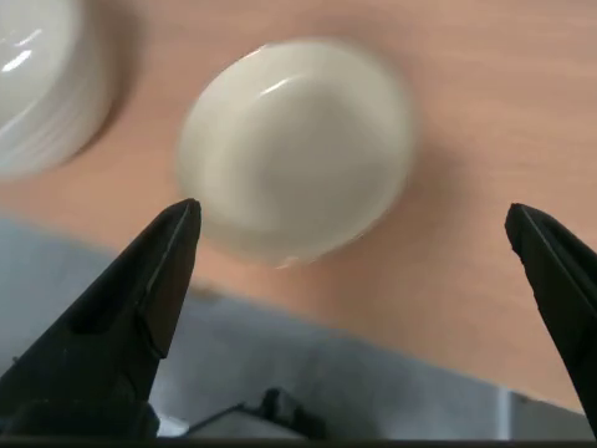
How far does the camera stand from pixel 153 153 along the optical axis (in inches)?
10.89

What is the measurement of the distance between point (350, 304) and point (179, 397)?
0.952 metres

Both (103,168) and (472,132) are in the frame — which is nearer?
(472,132)

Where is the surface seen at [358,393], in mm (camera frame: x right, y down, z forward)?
(138, 385, 913)

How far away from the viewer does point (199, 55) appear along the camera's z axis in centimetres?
28.7

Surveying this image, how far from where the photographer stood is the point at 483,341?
19.0 centimetres

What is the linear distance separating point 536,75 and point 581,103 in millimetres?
28

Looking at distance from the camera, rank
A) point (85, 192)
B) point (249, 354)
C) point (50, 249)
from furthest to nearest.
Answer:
point (249, 354)
point (50, 249)
point (85, 192)

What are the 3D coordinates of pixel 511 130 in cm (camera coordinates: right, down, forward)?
(11.5, -5.1, 21.0)

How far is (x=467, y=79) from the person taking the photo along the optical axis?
22.3 cm

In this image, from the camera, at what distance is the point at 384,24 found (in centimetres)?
24.7

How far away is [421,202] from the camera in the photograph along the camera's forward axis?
0.706 feet

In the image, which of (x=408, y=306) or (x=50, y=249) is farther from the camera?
(x=50, y=249)

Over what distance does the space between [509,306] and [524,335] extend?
0.014m

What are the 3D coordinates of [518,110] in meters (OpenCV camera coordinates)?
(0.119, -0.062, 0.211)

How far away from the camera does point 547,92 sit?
207 millimetres

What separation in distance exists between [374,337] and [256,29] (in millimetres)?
214

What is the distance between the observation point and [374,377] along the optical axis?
0.914 metres

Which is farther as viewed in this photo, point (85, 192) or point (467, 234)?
point (85, 192)

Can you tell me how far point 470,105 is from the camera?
220mm

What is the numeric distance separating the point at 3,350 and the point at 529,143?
0.829 meters

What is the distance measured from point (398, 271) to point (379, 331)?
1.27 inches

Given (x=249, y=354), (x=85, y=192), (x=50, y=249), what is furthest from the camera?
(x=249, y=354)
